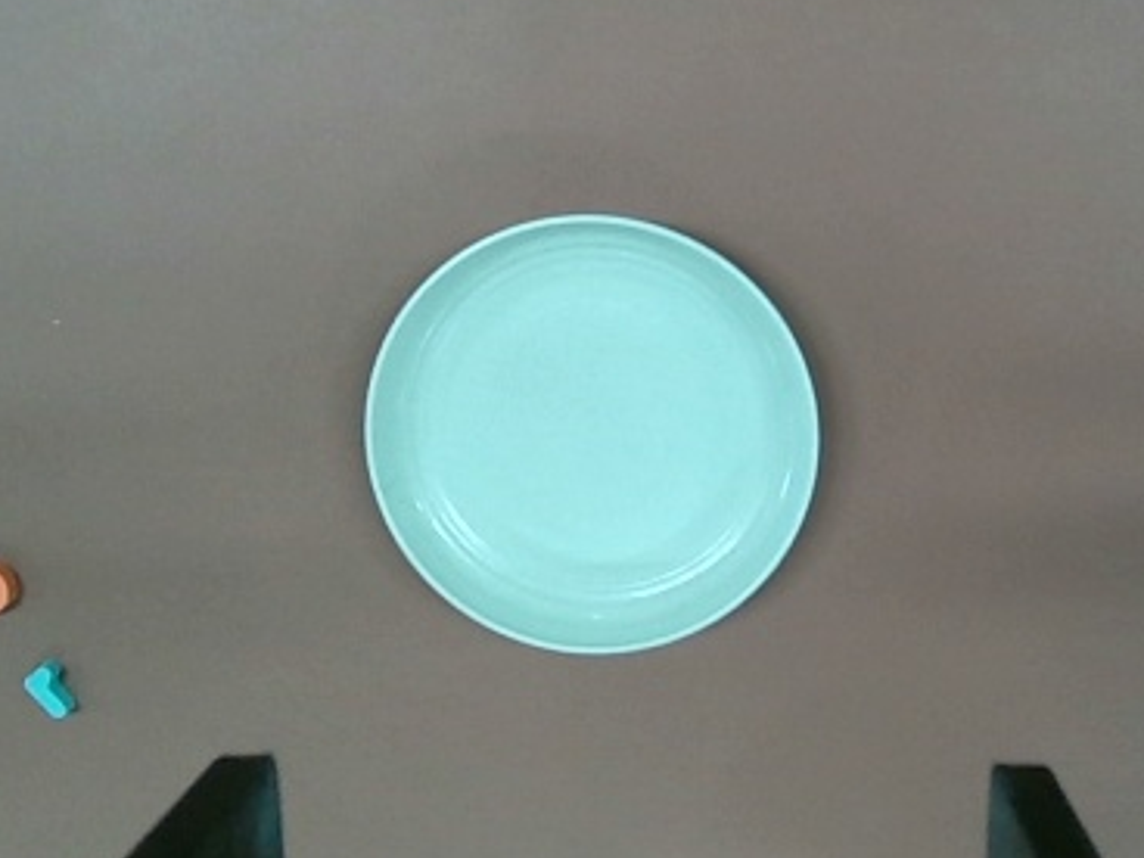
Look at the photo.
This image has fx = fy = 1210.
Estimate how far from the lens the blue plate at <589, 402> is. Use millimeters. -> 543
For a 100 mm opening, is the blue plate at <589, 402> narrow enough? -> no
